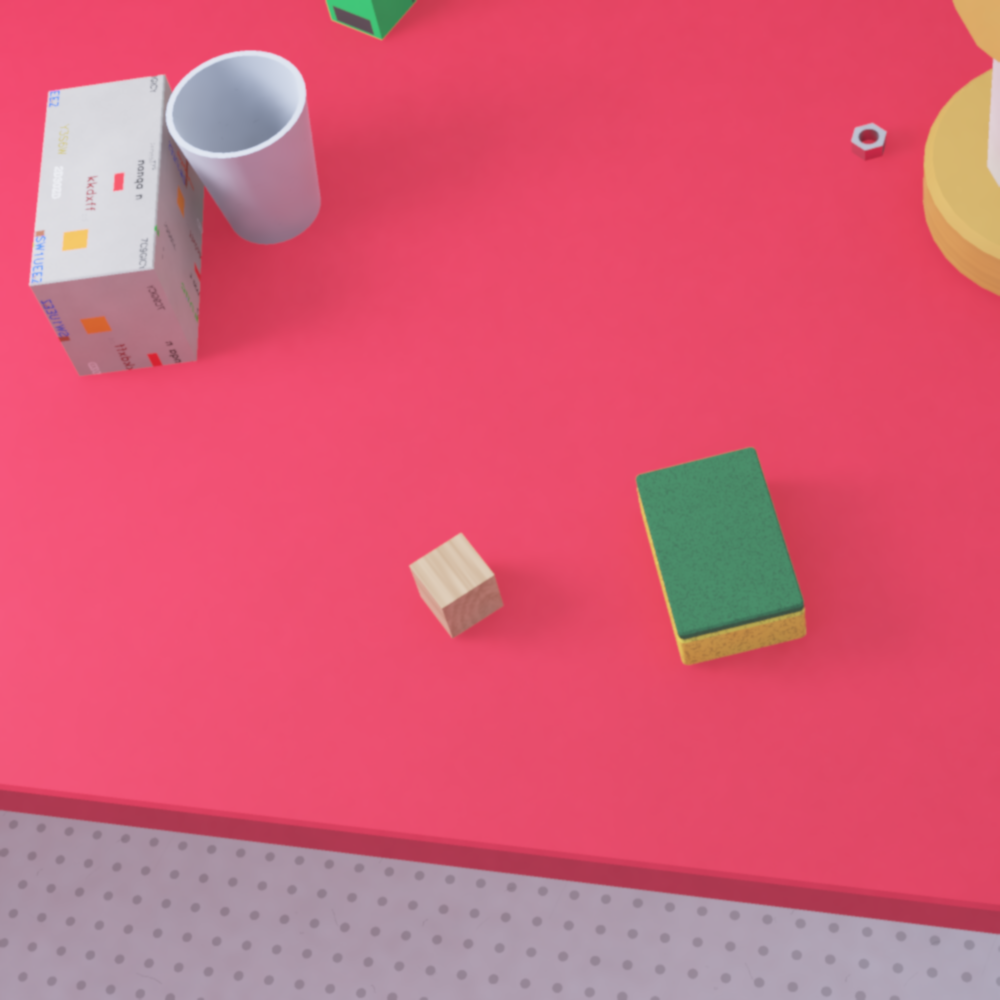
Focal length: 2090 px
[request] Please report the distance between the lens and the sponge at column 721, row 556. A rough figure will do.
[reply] Approximately 0.92 m.
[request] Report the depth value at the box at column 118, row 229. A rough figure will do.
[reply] 1.02 m, roughly.
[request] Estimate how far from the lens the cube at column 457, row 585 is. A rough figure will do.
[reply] Somewhere near 0.94 m.
